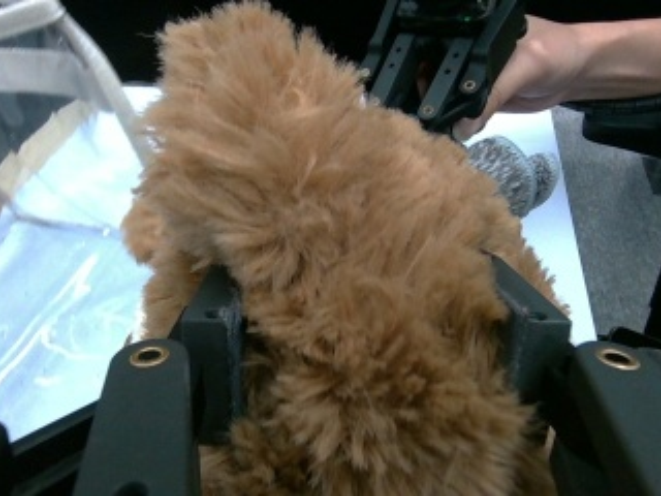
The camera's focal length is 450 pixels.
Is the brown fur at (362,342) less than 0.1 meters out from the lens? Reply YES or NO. YES
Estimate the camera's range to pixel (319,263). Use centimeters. 8.1 centimeters
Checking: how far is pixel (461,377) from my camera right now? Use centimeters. 7.5 centimeters
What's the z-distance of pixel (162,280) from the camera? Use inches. 3.8 inches
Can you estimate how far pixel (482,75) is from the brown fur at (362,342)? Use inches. 7.1 inches
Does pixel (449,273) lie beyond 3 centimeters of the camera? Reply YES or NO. YES
